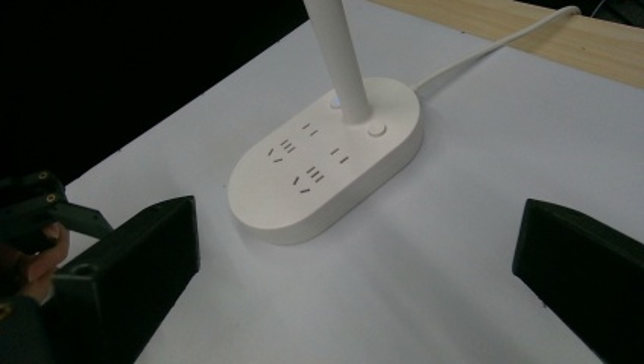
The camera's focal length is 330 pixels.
For pixel (468, 99) and pixel (511, 299), which is farther from the camera?
pixel (468, 99)
What's the additional depth of pixel (591, 47) compared with pixel (442, 194)? (in mm) Just the number.
51
Please tell me the depth of pixel (70, 197) as seen from the camera. (in mm) Just the number.
400
Estimate the camera's range to pixel (483, 291). (in mm) Just the number.
201
